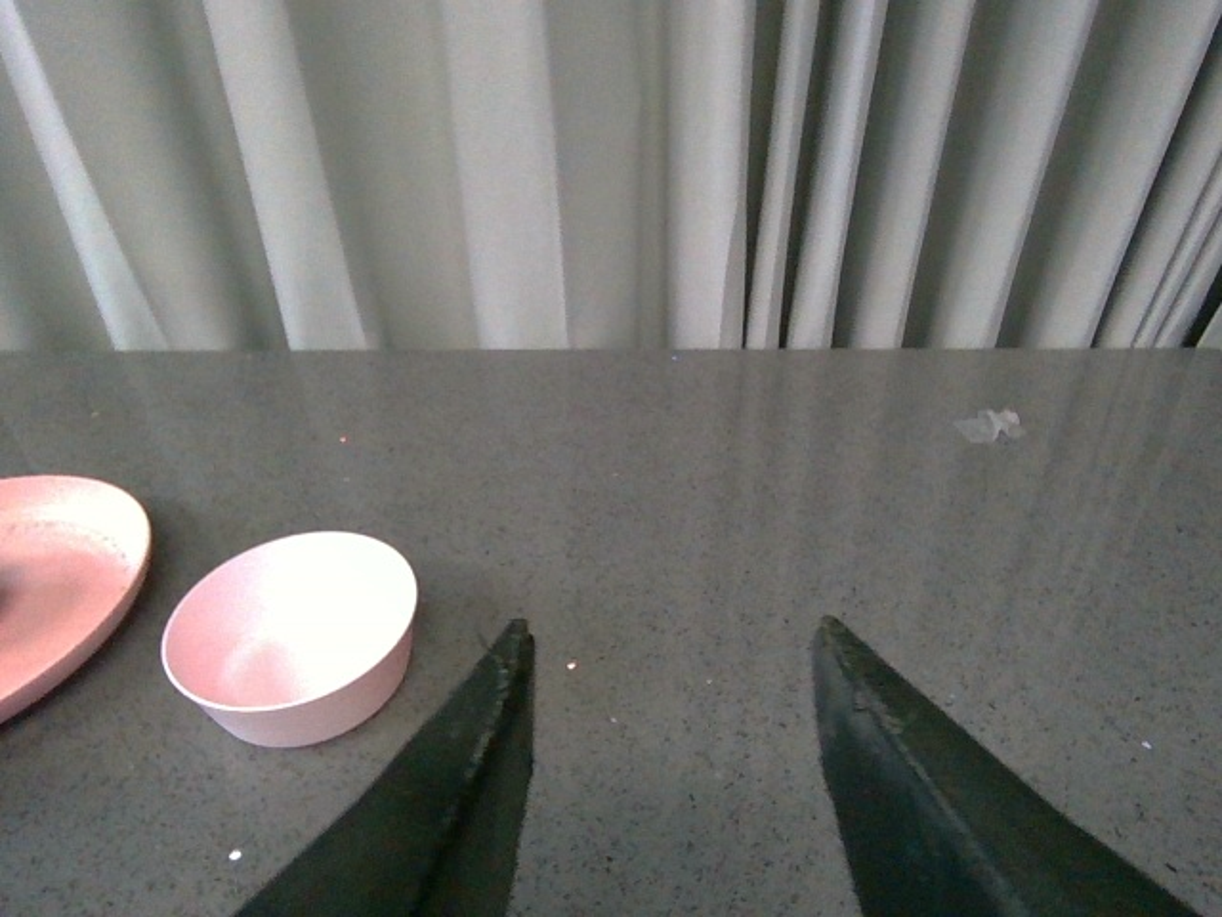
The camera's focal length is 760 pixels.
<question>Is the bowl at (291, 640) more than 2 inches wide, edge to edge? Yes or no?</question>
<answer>yes</answer>
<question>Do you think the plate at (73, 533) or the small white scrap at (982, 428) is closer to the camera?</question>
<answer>the plate</answer>
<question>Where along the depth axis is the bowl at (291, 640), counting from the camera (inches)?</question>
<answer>Approximately 16.4 inches.</answer>
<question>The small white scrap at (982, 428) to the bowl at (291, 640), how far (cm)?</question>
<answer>About 52.7 centimetres apart.</answer>
